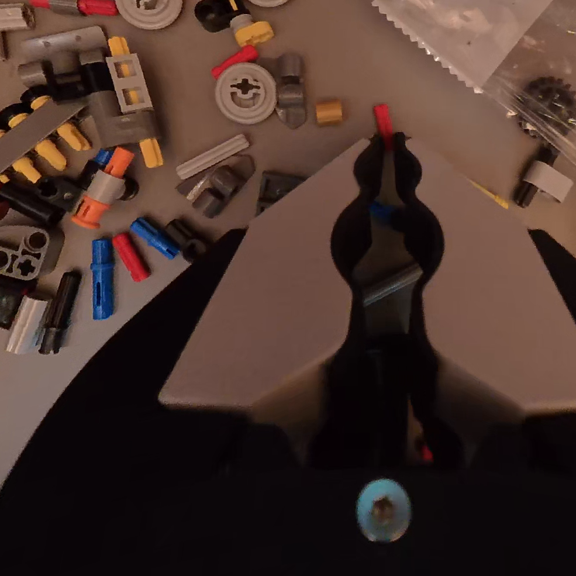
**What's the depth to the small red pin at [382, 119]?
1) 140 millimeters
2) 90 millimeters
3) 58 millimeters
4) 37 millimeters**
1

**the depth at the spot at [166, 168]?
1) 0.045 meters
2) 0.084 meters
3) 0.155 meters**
3

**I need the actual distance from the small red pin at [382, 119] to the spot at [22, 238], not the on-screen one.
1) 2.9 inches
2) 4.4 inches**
2

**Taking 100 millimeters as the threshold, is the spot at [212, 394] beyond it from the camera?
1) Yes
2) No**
2

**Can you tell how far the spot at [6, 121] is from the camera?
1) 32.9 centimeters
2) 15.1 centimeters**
2

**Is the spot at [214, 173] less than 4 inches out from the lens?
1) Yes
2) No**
2

